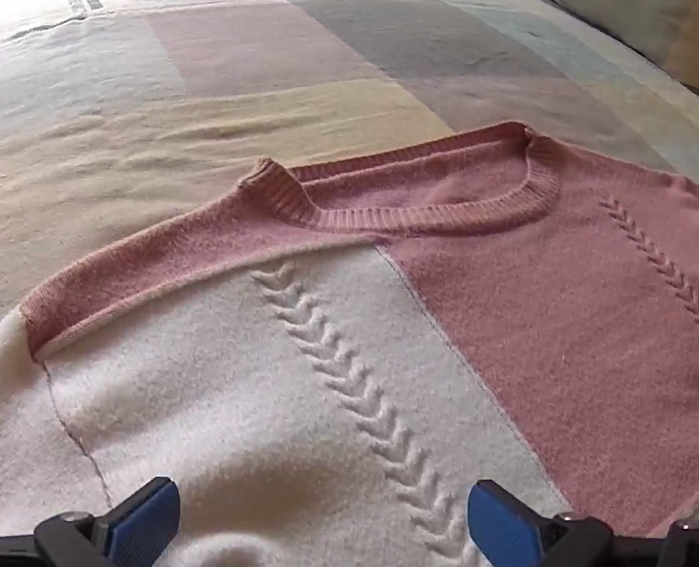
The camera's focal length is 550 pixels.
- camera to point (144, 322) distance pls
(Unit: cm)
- Somewhere near 22.2 cm.
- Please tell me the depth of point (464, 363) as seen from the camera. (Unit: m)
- Roughly 0.241 m from the viewpoint.
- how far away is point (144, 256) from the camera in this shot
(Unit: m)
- Close to 0.247 m.
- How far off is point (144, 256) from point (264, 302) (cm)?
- 6.3 cm or so.
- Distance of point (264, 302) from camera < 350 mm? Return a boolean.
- True
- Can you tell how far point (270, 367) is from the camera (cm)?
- It's about 22.0 cm away.
